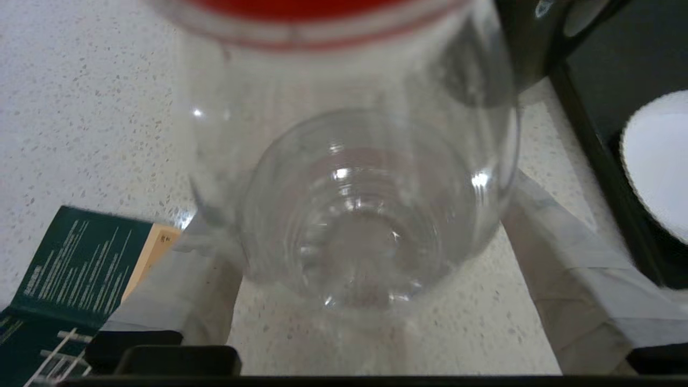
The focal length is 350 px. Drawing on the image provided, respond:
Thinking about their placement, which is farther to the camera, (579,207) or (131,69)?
(131,69)

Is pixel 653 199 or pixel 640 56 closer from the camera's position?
pixel 653 199

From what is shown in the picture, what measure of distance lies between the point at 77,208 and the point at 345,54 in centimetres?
22.4

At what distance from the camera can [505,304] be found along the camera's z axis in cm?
19.5

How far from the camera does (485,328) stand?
19.1 cm

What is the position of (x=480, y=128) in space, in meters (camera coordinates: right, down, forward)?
(0.094, -0.050, 0.245)

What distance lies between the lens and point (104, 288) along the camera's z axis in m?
0.210

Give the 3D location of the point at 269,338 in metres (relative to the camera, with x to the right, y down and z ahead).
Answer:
(-0.043, 0.078, 0.197)

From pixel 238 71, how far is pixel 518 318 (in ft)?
0.869

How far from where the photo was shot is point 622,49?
246 millimetres

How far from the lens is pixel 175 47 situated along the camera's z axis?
0.286 m

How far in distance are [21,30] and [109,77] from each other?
107 millimetres

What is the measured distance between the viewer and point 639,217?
196 mm

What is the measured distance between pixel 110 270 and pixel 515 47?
0.268 m

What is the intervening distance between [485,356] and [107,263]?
22.8cm

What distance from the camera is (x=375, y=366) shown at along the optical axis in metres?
0.188

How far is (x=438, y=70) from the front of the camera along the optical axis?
0.878ft

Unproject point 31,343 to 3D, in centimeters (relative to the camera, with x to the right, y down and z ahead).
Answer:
(-17.5, 8.0, 19.5)

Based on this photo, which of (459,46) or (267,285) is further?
(459,46)

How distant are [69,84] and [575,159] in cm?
37.6

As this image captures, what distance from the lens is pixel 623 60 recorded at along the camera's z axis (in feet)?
0.794
